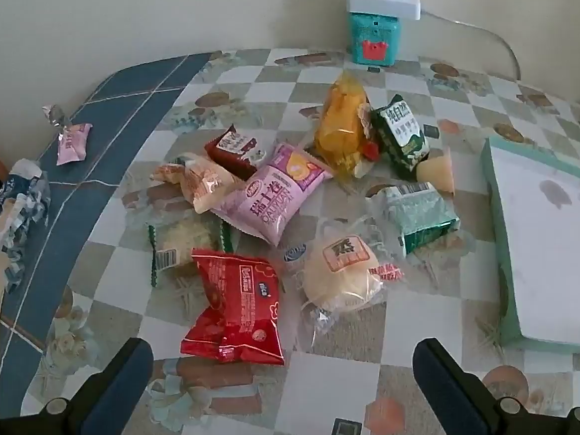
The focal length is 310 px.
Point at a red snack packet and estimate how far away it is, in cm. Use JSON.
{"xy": [237, 327], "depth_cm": 19.8}
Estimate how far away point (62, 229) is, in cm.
31.4
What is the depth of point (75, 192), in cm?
34.7
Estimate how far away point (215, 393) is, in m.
0.209
